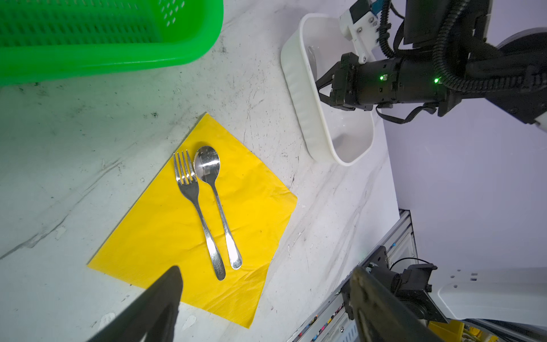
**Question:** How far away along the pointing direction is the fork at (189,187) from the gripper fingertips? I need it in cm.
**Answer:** 14.6 centimeters

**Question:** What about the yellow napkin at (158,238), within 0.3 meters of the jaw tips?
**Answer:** Yes

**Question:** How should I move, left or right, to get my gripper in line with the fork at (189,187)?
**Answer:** Left

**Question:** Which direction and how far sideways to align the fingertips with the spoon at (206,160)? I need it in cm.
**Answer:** Left: 7.3 centimeters

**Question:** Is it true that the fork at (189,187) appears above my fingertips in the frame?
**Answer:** Yes

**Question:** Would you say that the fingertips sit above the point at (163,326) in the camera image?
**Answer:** Yes

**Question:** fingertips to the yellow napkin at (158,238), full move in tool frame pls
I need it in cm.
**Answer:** Left: 12.3 centimeters / down: 7.7 centimeters / forward: 10.3 centimeters

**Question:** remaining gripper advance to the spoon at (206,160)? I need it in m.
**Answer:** 0.152 meters

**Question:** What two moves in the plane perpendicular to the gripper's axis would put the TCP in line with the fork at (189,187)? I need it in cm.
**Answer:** Left: 9.7 centimeters / down: 4.0 centimeters

